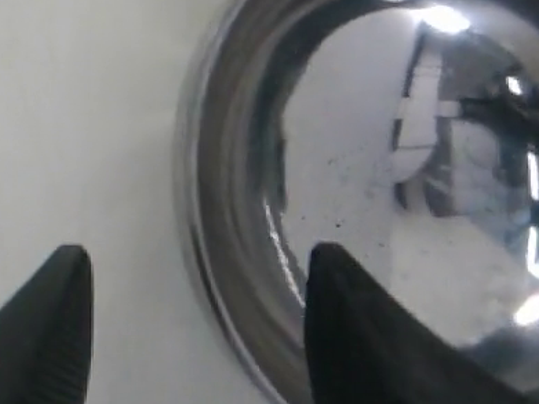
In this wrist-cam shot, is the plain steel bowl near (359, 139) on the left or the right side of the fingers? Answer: right
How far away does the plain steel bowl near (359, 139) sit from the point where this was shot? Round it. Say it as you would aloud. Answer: twenty-two centimetres
